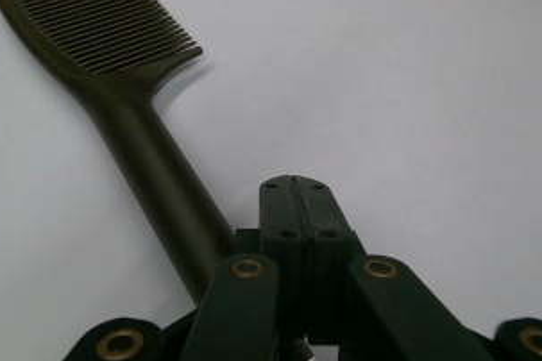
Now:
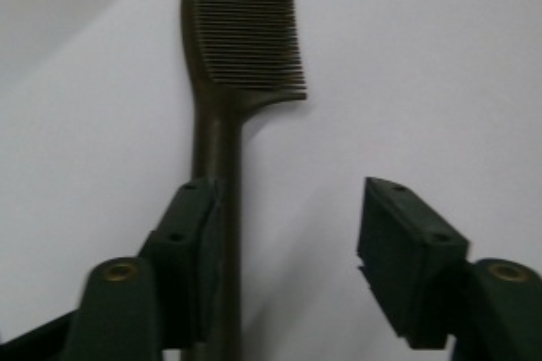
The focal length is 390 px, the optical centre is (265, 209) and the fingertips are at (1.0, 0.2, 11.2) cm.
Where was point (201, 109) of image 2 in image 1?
[95, 105]
